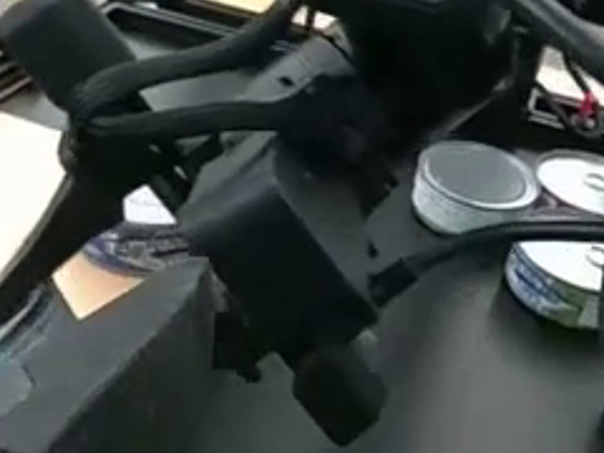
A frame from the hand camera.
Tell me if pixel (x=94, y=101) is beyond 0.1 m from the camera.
Yes.
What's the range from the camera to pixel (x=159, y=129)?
24.4 cm.
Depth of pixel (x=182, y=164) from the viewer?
26.6 cm.
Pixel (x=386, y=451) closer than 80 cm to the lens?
Yes.
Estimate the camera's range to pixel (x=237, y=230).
21.6 cm.
